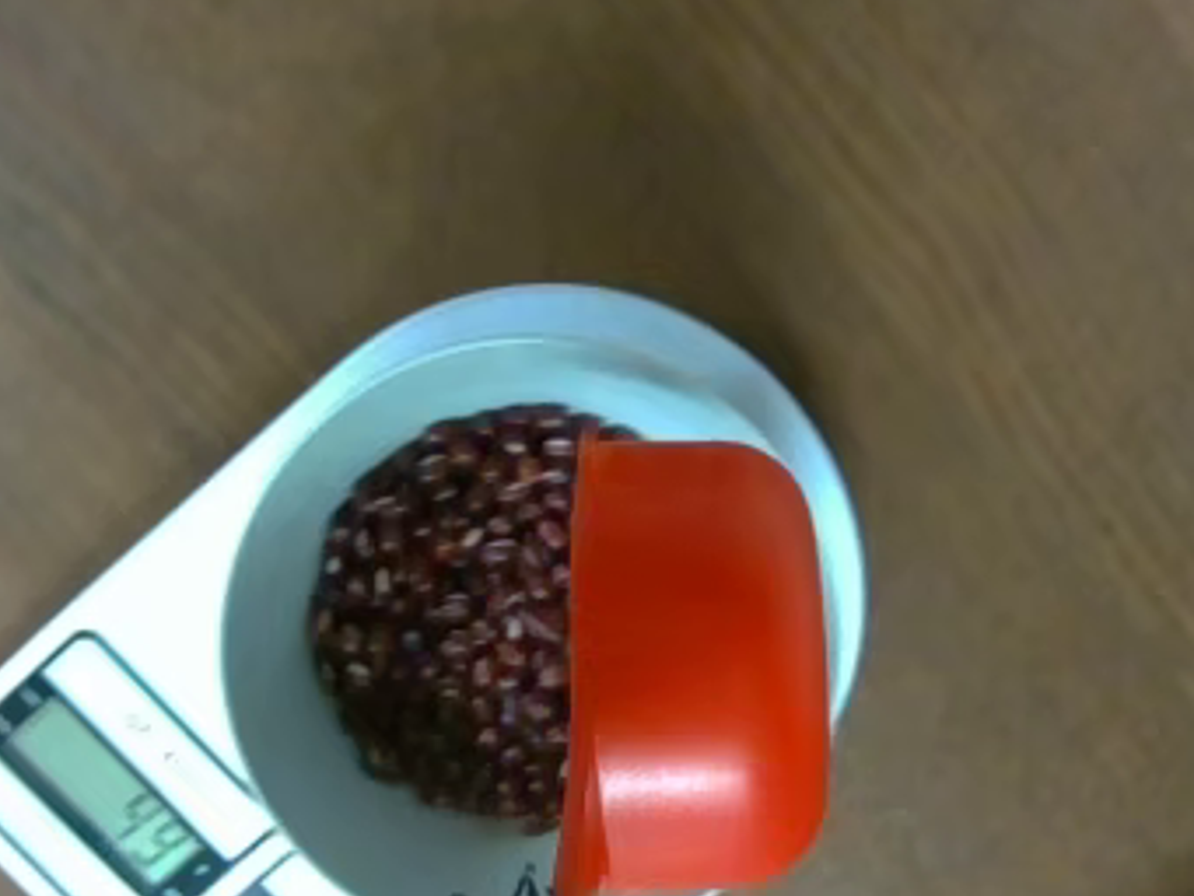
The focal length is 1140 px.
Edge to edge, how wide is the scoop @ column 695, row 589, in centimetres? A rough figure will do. ~3 centimetres
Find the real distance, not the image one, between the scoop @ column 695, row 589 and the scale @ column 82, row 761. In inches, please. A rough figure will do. ~8 inches
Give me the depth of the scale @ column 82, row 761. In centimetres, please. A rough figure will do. ~28 centimetres
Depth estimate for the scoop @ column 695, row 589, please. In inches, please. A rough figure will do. ~5 inches
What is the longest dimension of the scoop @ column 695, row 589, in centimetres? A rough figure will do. ~5 centimetres
